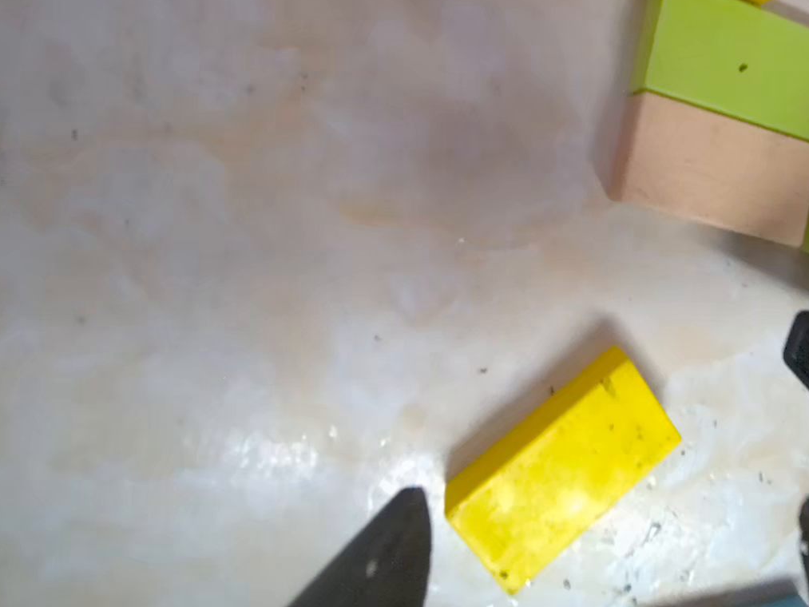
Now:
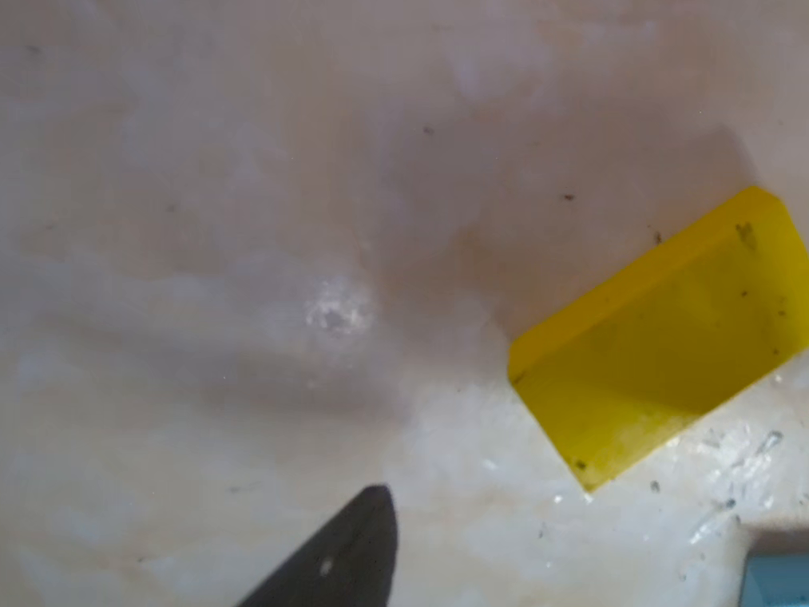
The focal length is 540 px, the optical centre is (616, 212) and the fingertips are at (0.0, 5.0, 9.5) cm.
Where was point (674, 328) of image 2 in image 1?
[564, 459]
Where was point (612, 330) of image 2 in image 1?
[522, 463]
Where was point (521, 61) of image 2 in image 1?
[443, 282]
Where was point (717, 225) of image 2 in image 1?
[592, 377]
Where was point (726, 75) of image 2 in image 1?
[589, 272]
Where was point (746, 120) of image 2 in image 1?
[606, 300]
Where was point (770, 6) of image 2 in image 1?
[613, 224]
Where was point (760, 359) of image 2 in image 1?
[631, 472]
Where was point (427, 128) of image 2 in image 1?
[377, 336]
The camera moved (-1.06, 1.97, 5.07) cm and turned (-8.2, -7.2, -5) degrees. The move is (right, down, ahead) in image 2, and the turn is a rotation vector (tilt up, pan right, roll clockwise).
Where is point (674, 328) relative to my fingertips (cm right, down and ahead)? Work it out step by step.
In image 1: (564, 459)
Lens distortion: small
Without the rotation = (564, 459) rotated by (8.2, 7.2, 5) degrees = (616, 367)
Disparity in x = 616 − 674 = -58 px
Pixels from centre = 616 − 616 = 0 px
Depth = (focal length × move right − pixels from centre × move ahead) ÷ disparity = (540 × (-1.06) − 0 × 5.07) ÷ (-58) = (-572.4 − 0) ÷ (-58) = -572.4 ÷ (-58) = 9.9 cm
Right of the camera = (x − centre x) × depth ÷ focal length = (674 − 616) × 9.9 ÷ 540 = 1.1 cm
Down from the camera = (y − centre y) × depth ÷ focal length = (328 − 212) × 9.9 ÷ 540 = 2.1 cm
From the fingertips = (right, down, depth) − fingertips = (1.1, 2.1, 9.9) − (0.0, 5.0, 9.5) = (1.1, -2.9, 0.4) cm
Would closing now pinch that exact spot? no
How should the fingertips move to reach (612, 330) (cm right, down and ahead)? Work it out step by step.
In image 1: (522, 463)
Lens distortion: small, but non-square pixels can throw off triangulation
Depth ≈ 10.1 cm
Right of the camera = (x − centre x) × depth ÷ focal length = (612 − 616) × 10.1 ÷ 540 = -0.1 cm
Down from the camera = (y − centre y) × depth ÷ focal length = (330 − 212) × 10.1 ÷ 540 = 2.2 cm
From the fingertips = (right, down, depth) − fingertips = (-0.1, 2.2, 10.1) − (0.0, 5.0, 9.5) = (-0.1, -2.8, 0.6) cm
Would closing now pinch that exact spot? no
